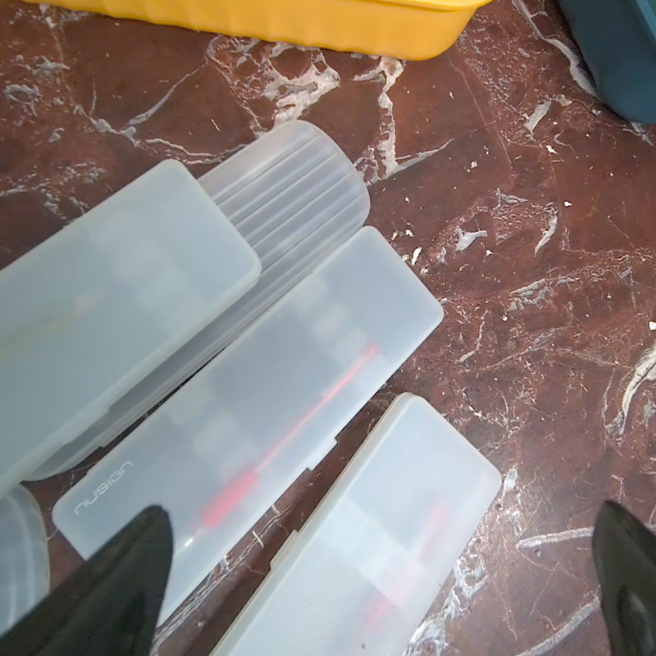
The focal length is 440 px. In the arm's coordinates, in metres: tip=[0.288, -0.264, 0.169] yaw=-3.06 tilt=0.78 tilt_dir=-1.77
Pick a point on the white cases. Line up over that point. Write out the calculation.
White cases: pixel (271, 399)
Spot straight below the gripper: (309, 453)
Offset right in the picture ≈ -0.020 m
Offset up in the picture ≈ 0.026 m
Picture right, in the arm's axes = (cos(yaw), sin(yaw)) = (cos(-3.06), sin(-3.06)) = (-0.997, -0.082)
Picture up, in the arm's axes = (-sin(yaw), cos(yaw)) = (0.082, -0.997)
Move = offset right × picture right + offset up × picture up = -0.020 × (-0.997, -0.082) + 0.026 × (0.082, -0.997) = (0.022, -0.024) m
Target = tip + move = (0.288, -0.264) + (0.022, -0.024) = (0.310, -0.288) m
Length of the move = √(0.022² + (-0.024)²) = 0.033 m
Lined up to begin with (within 0.02 m)? 0.033 ≥ 0.02, so no
